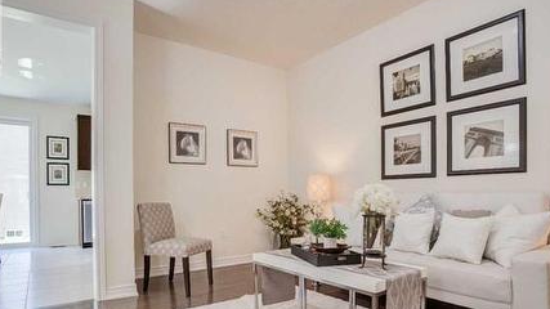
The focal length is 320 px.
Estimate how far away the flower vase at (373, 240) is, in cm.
207.2
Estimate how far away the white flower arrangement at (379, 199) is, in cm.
200.0
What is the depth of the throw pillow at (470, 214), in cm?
268.8
